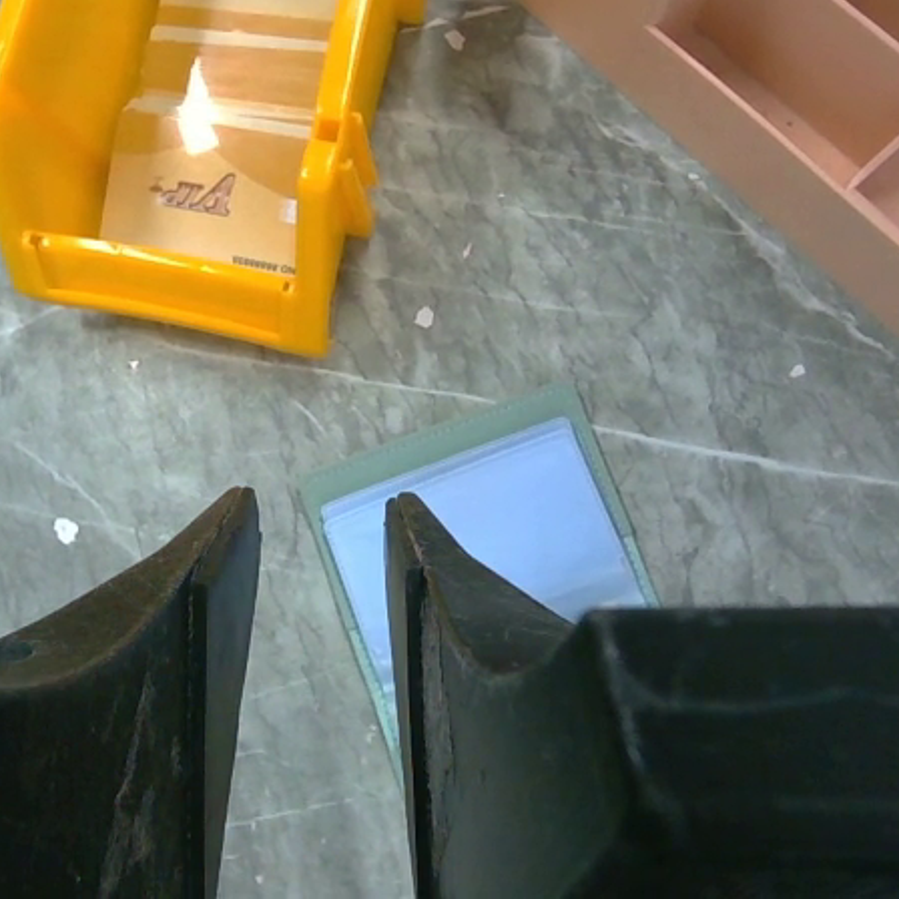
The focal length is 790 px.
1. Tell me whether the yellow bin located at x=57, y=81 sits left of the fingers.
Yes.
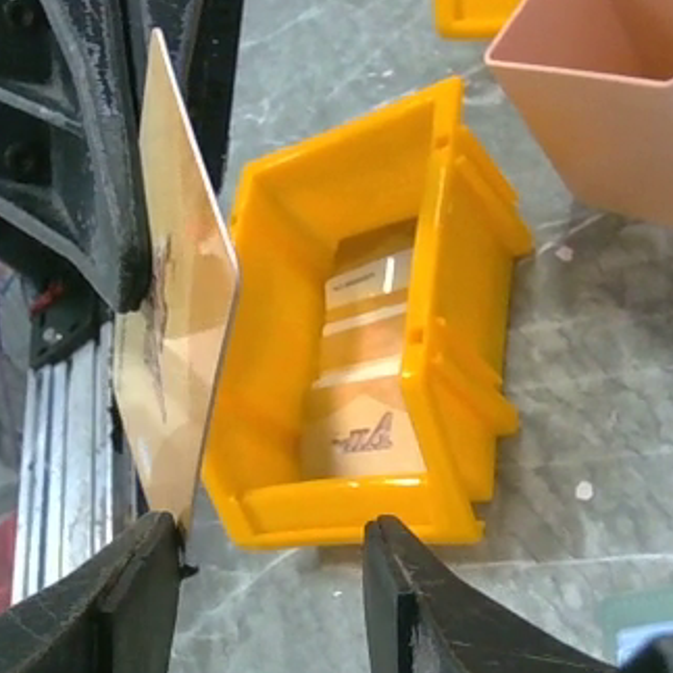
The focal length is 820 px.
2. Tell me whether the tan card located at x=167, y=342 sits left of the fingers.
Yes.
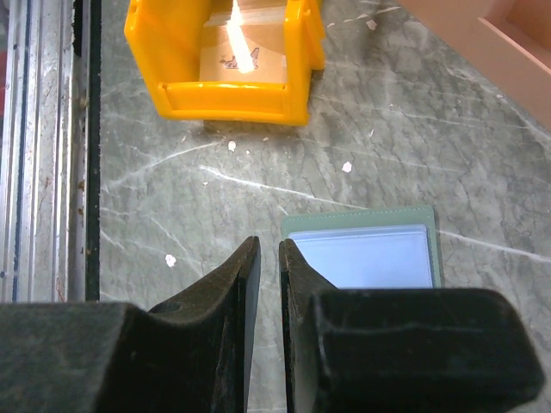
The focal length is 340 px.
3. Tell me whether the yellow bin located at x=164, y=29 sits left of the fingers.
Yes.
